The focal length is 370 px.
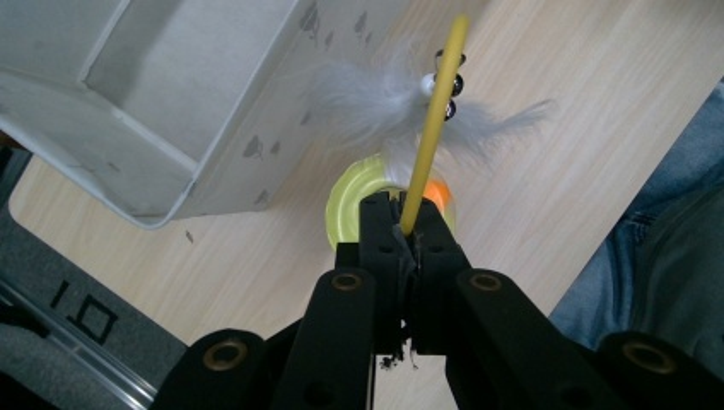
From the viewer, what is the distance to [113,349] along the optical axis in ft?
3.677

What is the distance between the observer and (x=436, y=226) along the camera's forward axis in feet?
0.339

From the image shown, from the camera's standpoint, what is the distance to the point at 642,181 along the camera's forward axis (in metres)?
0.380

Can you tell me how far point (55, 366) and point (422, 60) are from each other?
141.2 cm

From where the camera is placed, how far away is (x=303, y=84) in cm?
28.3

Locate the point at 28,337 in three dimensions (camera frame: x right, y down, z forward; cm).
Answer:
(-103.5, 40.9, 114.2)

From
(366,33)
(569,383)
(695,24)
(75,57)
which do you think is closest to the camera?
(569,383)

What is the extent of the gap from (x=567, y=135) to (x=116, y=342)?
130.4 cm

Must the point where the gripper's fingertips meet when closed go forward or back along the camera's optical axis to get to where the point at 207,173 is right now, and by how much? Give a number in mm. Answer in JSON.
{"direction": "forward", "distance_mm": 120}

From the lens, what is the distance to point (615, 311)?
0.423 metres

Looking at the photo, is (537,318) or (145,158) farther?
(145,158)

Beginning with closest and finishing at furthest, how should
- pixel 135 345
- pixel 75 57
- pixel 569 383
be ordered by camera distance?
pixel 569 383, pixel 75 57, pixel 135 345

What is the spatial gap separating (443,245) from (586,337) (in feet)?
1.442

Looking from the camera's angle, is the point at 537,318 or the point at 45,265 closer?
the point at 537,318

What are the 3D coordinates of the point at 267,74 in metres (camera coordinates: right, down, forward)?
(-0.058, -0.080, 0.227)

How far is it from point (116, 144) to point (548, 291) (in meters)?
0.453

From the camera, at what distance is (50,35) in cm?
37.4

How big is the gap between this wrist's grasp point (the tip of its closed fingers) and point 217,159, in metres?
0.162

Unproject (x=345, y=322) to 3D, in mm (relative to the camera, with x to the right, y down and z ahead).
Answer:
(-3, 20, 63)

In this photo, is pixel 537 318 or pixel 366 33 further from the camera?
pixel 366 33

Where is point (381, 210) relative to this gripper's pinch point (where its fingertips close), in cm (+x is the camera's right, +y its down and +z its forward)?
(-0.3, -0.6, 1.1)

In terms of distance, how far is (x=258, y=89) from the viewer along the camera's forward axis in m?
0.229

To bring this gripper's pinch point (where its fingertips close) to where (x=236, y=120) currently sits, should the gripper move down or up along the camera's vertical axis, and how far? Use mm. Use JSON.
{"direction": "up", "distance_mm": 60}

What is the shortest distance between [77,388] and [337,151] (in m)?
1.277

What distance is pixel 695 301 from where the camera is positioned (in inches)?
14.40

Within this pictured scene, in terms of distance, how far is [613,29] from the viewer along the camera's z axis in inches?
14.84

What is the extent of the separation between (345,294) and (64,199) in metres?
0.520
